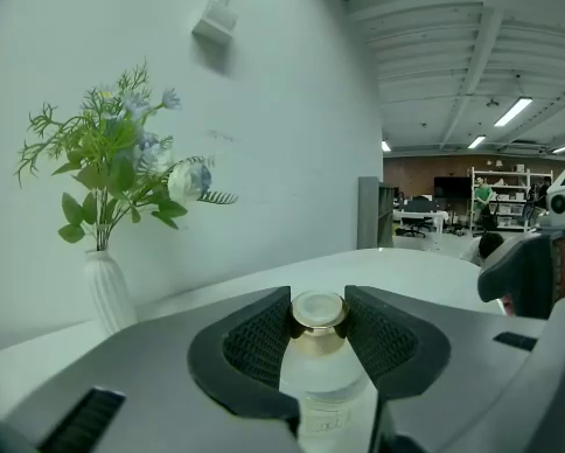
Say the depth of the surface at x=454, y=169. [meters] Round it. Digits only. 3.20
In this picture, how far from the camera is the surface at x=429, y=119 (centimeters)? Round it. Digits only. 256
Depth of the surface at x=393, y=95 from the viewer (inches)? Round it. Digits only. 82
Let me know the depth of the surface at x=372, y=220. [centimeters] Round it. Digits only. 107
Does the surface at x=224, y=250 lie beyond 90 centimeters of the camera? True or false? false
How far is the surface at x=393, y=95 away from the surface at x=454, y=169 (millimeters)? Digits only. 3107
